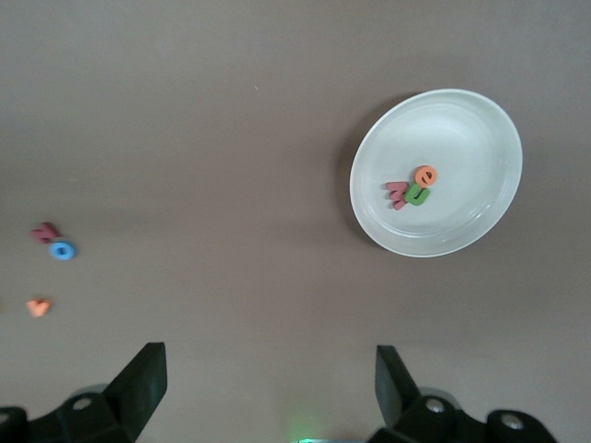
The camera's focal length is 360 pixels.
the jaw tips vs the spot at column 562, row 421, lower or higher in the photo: higher
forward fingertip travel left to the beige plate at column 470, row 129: 25.6 centimetres
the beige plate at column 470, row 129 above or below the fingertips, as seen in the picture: above
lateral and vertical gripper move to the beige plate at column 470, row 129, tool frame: right 20.9 centimetres and up 13.7 centimetres
